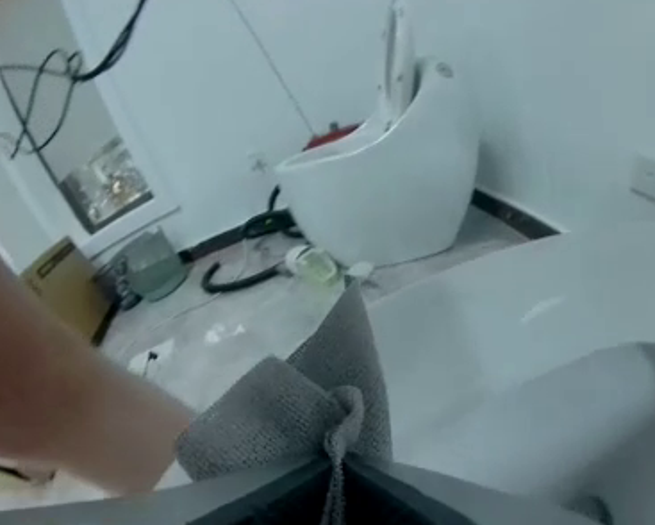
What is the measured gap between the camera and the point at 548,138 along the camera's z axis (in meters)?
0.645

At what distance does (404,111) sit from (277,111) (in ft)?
2.816

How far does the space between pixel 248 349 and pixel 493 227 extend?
98.4 centimetres

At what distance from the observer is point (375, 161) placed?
72.6cm

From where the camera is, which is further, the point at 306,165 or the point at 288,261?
the point at 288,261

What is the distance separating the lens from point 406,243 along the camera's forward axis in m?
0.864

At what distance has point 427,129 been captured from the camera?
688 mm

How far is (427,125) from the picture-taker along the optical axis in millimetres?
683

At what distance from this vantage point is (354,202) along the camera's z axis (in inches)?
31.25

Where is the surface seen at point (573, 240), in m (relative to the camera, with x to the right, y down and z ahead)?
(0.169, -0.023, 0.150)

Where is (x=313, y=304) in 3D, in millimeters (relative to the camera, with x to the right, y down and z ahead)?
(-47, 137, 883)

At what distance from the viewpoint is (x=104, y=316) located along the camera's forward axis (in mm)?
1323

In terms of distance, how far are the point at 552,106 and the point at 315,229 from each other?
31.66 inches

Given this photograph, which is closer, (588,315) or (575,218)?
(588,315)

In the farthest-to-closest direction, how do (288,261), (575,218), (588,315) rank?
(288,261)
(575,218)
(588,315)

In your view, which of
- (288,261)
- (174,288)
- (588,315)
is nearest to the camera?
(588,315)

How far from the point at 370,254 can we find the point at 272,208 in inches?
27.73

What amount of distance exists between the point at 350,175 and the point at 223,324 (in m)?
0.666

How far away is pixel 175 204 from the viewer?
4.803 feet

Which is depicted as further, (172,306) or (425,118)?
(172,306)

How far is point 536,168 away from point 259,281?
1079 millimetres

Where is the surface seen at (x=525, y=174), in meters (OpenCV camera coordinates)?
(0.645, -0.320, 0.783)

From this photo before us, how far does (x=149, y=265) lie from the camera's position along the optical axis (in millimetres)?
1281
